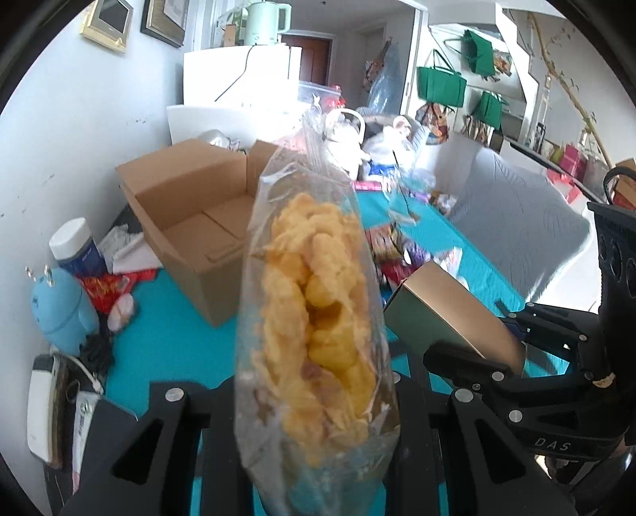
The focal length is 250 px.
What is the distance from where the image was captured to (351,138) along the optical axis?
1.658 ft

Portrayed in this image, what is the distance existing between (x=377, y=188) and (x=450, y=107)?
75.75 inches

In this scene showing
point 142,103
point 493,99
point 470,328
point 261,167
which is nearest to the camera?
point 470,328

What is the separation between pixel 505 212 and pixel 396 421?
2.304 feet

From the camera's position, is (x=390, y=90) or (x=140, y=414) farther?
(x=390, y=90)

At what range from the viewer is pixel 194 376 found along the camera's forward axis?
20.7cm

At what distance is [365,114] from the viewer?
84.1cm

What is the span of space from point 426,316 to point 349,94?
3.31m

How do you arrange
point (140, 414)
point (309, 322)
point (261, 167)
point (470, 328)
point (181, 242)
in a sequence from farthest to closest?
1. point (261, 167)
2. point (181, 242)
3. point (140, 414)
4. point (470, 328)
5. point (309, 322)

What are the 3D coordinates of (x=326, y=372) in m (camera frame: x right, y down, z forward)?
(0.003, 0.031, 0.068)

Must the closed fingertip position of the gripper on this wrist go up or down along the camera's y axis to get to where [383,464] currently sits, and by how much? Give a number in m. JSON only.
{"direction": "down", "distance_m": 0.018}

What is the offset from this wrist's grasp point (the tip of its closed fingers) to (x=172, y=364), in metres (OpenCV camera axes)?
(-0.153, 0.066, 0.081)

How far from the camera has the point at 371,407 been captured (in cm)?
6.4

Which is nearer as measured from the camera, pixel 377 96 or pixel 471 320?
pixel 471 320

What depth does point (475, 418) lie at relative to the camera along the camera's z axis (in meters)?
0.05

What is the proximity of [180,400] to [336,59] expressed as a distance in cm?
398.6

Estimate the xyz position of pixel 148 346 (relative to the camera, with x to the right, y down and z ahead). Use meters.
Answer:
(-0.192, 0.089, 0.219)

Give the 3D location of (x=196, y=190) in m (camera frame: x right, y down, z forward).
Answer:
(-0.213, -0.139, 0.380)

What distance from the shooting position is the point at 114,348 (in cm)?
20.5

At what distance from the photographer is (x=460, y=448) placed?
4.7 centimetres

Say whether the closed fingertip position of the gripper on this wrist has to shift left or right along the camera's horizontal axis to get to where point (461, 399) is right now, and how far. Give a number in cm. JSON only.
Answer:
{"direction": "right", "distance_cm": 4.8}

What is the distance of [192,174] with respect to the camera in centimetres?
35.7

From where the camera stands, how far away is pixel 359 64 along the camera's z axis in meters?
2.13

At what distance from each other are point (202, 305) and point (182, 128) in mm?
519

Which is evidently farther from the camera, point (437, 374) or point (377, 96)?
point (377, 96)

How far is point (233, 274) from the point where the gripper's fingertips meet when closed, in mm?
130

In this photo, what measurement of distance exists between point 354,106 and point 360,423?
3.18 meters
